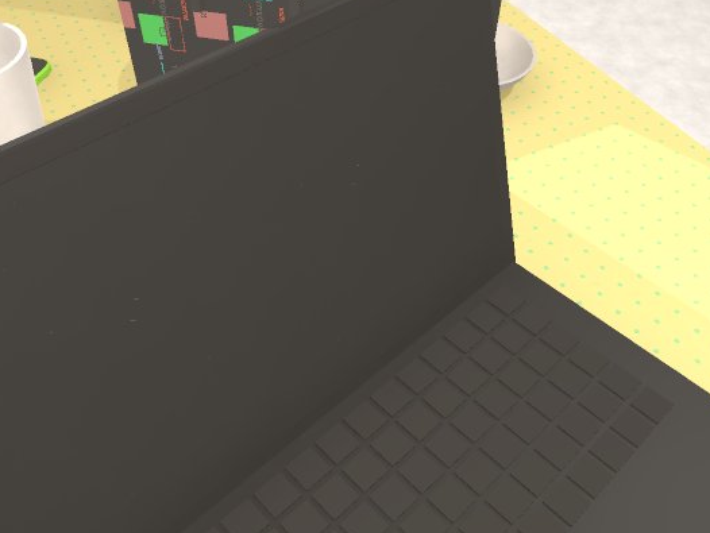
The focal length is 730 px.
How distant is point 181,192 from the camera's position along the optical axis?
0.273 metres

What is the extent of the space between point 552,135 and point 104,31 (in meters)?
0.398

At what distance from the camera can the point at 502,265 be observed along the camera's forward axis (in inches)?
17.18

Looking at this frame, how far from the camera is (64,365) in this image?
26.3cm

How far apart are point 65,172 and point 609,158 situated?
1.338 feet

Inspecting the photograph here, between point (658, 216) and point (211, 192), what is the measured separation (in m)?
0.334

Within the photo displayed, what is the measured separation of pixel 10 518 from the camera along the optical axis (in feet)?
0.881

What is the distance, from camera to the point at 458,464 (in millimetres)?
353

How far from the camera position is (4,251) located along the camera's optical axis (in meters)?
0.236

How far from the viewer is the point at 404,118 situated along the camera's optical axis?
0.340 m

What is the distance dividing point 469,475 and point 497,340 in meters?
0.083

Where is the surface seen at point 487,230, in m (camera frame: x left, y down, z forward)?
(-0.076, -0.021, 0.414)

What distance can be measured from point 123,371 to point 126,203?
0.067m

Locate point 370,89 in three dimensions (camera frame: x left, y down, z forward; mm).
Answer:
(-7, -79, 320)

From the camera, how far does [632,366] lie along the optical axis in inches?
15.46

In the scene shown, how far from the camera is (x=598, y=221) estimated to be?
48.5 centimetres

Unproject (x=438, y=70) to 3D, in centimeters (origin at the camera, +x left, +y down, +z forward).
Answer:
(-4.0, -9.4, 34.5)
